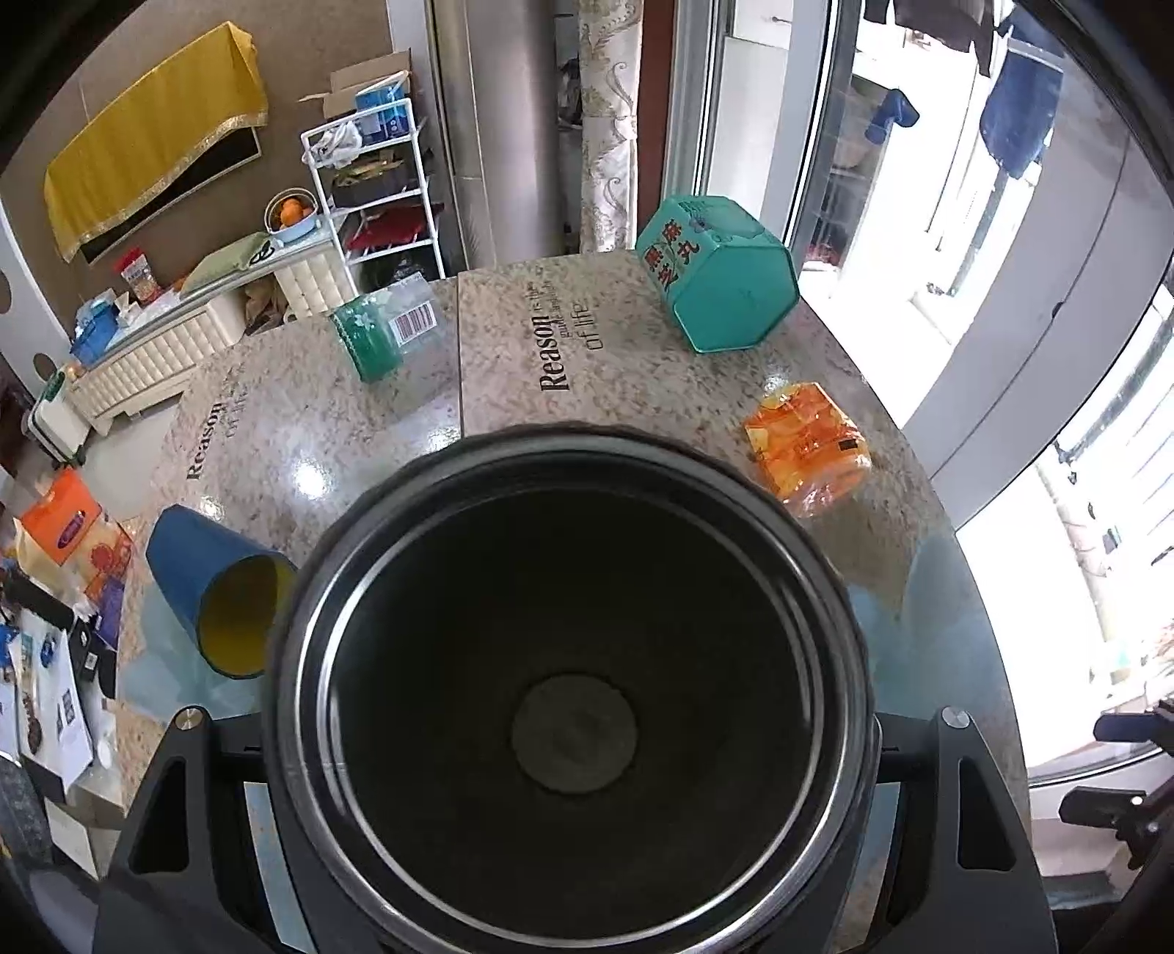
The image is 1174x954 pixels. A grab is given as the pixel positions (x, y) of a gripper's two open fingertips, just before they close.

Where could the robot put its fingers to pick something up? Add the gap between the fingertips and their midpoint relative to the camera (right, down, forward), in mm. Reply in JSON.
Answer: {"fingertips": [[340, 360], [447, 307]], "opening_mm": 90, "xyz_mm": [-137, -115, 302]}

